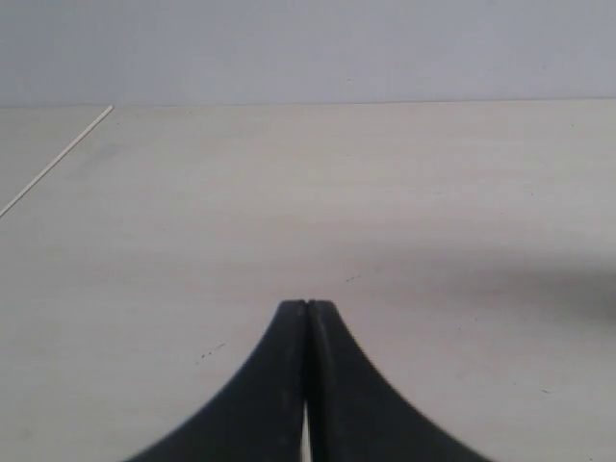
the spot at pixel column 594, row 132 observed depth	21.7in
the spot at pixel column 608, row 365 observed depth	11.8in
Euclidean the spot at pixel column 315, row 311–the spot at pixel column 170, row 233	14.0in
